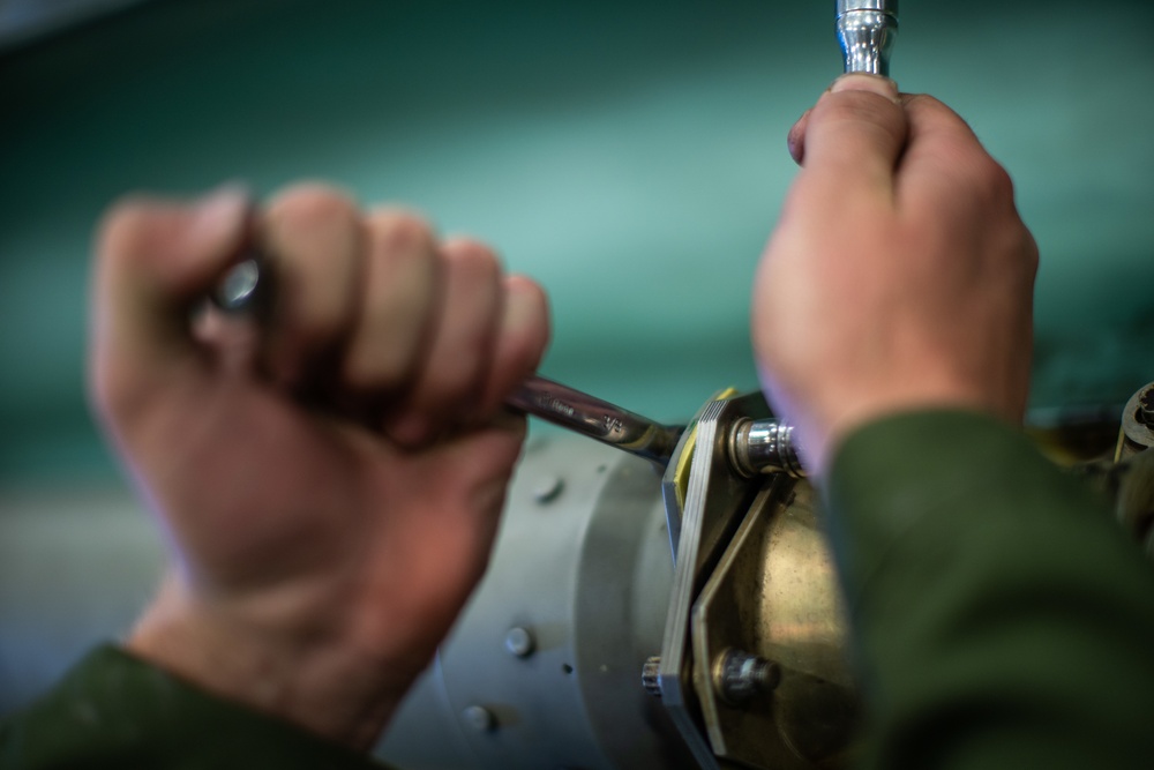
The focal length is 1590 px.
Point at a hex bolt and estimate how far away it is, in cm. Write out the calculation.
Pixel: (743, 677)
Opposite edges: (713, 678), (780, 675)
Apparent span = sqrt((780 - 713)**2 + (678 - 675)**2) = 67 px
Actual span ~ 1.7 cm
Depth = focal length * actual span / apparent span = 1590 * 1.7 / 67 = 40.3 cm
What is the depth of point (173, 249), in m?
0.311
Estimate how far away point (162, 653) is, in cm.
34.4
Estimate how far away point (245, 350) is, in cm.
33.7
